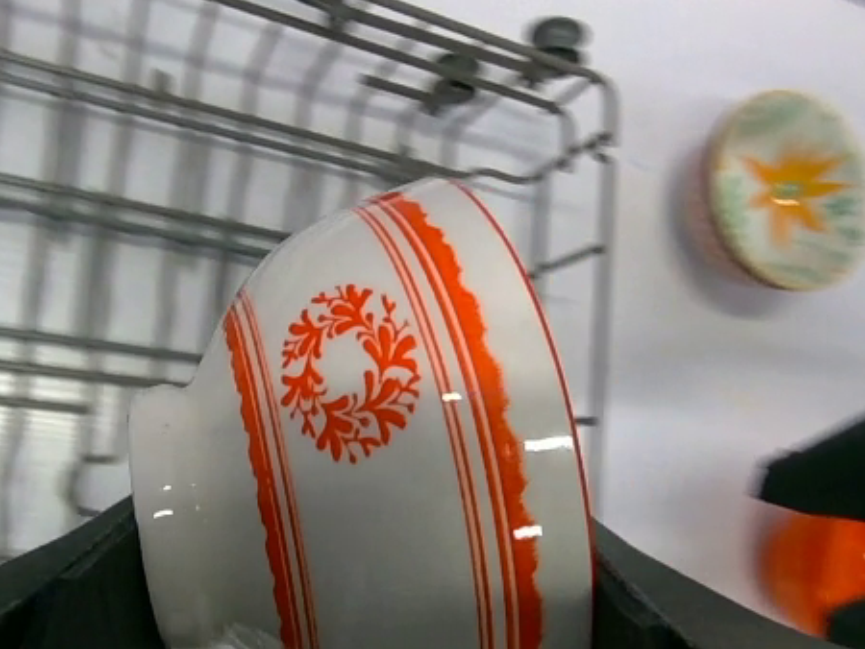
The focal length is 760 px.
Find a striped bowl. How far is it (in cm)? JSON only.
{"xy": [360, 484], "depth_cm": 9.8}
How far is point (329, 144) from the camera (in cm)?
40.2
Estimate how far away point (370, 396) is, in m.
0.100
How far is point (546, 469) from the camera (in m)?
0.097
